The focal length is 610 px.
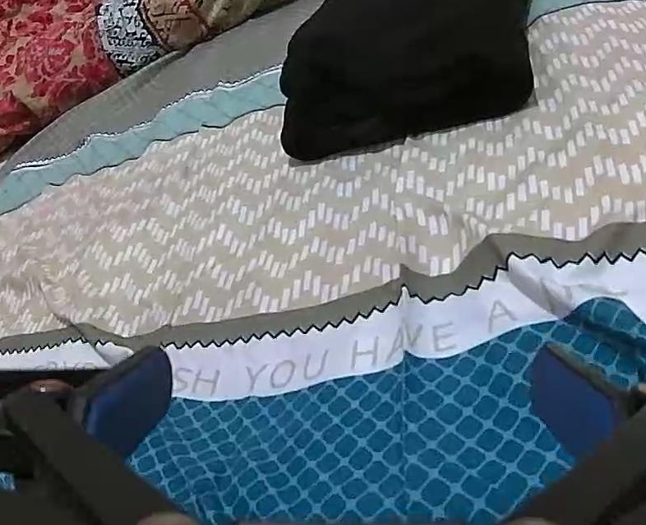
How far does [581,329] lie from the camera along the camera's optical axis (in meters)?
0.245

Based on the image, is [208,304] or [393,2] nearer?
[208,304]

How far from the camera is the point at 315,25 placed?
0.468 m

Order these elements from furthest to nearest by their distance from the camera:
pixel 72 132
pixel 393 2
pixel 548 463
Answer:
pixel 72 132
pixel 393 2
pixel 548 463

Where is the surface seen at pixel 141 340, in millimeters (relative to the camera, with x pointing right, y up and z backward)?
(-118, -52, -386)

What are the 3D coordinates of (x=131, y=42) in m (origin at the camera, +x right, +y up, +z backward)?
(-0.270, 0.301, -0.784)

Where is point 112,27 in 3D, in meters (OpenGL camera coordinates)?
(-0.302, 0.326, -0.785)

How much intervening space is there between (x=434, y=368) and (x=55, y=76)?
0.771m

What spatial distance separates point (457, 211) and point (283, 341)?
12.4 cm

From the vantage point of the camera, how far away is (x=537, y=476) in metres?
0.211

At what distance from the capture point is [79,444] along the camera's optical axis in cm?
7.5

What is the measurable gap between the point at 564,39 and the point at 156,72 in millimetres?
557

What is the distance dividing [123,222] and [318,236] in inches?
7.55

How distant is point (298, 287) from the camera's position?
0.366 metres

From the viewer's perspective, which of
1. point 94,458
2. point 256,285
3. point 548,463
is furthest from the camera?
point 256,285

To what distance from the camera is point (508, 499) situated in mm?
210

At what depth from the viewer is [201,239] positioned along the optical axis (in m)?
0.444

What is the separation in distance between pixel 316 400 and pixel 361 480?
0.060 m

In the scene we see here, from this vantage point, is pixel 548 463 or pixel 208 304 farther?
pixel 208 304

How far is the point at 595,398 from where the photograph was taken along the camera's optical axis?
0.319ft

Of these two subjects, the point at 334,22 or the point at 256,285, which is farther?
the point at 334,22

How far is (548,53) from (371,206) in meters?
0.183

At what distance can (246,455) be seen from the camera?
0.933ft
